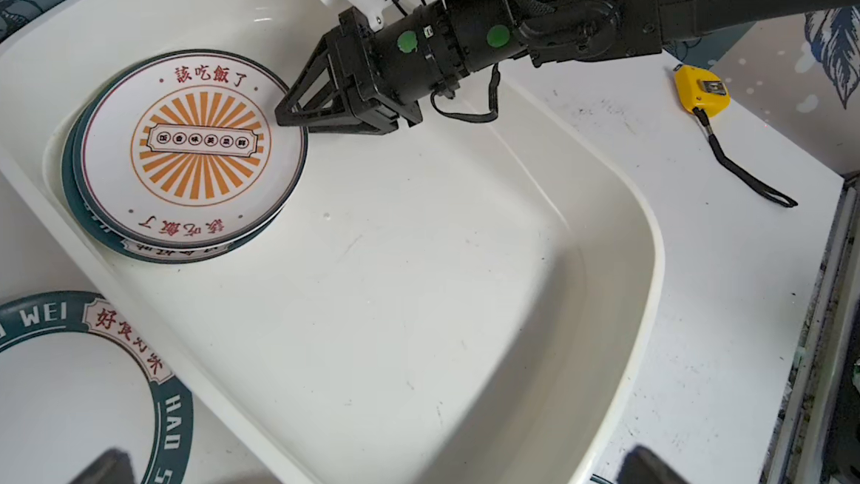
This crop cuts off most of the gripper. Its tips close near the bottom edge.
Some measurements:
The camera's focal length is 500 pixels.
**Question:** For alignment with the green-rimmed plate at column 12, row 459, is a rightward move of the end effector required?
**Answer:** no

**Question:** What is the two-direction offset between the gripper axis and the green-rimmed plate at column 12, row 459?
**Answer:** 222 mm left / 190 mm down

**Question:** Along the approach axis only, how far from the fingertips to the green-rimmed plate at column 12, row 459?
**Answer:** 139 mm

